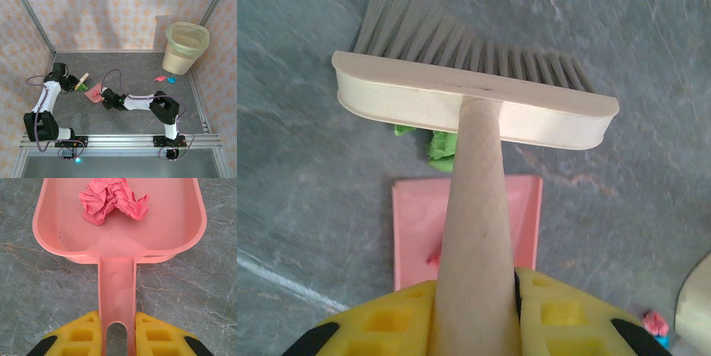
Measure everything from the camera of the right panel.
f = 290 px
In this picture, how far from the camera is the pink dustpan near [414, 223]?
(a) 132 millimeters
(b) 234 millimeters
b
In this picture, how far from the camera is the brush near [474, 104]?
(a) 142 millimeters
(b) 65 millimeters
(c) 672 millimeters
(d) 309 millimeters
a
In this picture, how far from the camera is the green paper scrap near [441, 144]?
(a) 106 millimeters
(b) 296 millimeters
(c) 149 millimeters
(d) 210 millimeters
d
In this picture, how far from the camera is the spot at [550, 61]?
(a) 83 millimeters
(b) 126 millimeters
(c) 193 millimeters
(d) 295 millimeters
c
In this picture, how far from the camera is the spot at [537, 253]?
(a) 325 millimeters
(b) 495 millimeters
a
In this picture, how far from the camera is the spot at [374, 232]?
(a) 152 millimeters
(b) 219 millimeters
b
